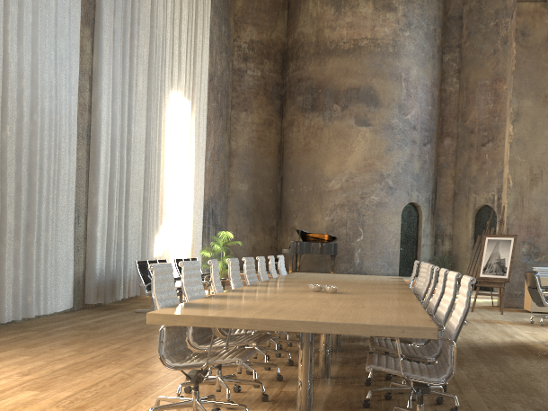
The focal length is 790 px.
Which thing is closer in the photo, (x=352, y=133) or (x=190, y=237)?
(x=190, y=237)

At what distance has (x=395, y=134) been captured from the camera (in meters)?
24.0

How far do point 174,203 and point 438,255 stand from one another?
33.2 feet

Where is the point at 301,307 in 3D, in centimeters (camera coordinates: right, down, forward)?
(18, 67, 520)

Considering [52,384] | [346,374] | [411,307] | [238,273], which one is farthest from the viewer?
[238,273]

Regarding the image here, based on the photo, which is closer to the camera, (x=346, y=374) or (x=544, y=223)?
(x=346, y=374)

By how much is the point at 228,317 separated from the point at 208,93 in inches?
697

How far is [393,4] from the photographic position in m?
24.1

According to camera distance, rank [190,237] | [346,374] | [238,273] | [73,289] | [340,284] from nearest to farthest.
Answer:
1. [346,374]
2. [238,273]
3. [340,284]
4. [73,289]
5. [190,237]

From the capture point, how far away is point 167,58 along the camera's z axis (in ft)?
55.6

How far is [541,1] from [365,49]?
24.5ft

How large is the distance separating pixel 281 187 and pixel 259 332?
19.5 metres

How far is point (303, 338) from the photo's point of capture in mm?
5111

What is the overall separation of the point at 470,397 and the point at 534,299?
7.36 metres

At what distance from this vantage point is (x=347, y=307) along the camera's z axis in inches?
210

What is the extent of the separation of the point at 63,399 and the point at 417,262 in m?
6.32

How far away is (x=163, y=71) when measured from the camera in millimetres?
16470

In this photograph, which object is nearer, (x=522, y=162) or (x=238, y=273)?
(x=238, y=273)

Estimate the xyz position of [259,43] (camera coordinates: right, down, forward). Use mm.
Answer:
(-461, -5018, 25204)

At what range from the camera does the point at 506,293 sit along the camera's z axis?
662 inches

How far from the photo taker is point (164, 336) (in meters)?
4.73

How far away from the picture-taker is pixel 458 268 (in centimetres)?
2470

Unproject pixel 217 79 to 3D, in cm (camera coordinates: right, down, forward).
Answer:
(-158, -352, 2267)
